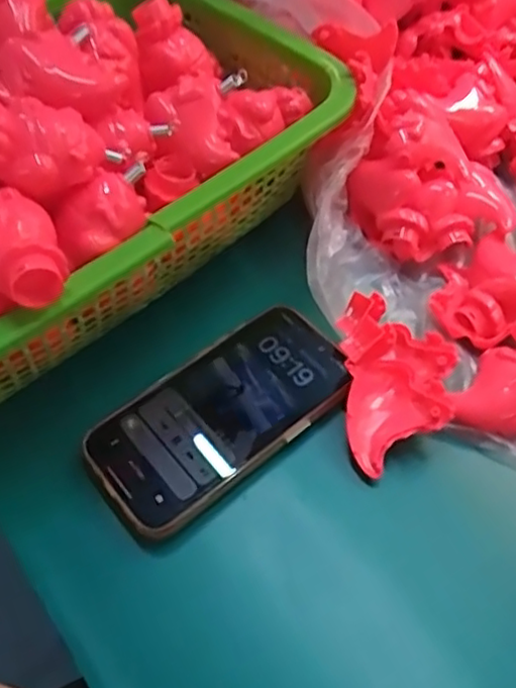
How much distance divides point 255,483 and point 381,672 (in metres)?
0.107

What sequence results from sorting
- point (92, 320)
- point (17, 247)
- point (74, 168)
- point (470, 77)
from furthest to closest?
point (470, 77) → point (92, 320) → point (74, 168) → point (17, 247)

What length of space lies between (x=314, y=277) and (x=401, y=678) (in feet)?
0.686

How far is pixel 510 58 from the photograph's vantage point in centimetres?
48.2

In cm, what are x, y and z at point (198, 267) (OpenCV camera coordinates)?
(-3.8, -4.9, 42.1)

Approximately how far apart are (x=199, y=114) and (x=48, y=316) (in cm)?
14.6

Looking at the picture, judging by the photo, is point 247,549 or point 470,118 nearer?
point 247,549

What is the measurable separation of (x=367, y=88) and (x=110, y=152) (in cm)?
16.0

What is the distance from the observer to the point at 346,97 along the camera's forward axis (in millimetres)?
389

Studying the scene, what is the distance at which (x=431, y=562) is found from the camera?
335 mm

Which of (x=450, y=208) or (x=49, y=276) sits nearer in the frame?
(x=49, y=276)

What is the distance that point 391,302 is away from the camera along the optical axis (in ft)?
1.311

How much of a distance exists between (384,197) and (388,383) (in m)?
0.118

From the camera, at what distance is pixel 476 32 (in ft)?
1.543

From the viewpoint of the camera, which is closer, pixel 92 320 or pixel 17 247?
pixel 17 247

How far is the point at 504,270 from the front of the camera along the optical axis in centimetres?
39.0

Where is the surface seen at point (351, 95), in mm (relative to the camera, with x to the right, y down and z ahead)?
(56, -149, 391)

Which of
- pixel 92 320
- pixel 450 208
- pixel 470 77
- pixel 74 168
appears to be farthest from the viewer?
pixel 470 77

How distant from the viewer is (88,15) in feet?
1.270

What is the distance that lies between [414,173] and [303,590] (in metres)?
0.244

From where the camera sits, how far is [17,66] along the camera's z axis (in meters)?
0.337

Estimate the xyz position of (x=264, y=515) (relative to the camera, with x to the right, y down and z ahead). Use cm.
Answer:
(0.3, 8.9, 34.5)

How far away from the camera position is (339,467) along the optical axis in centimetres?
35.3
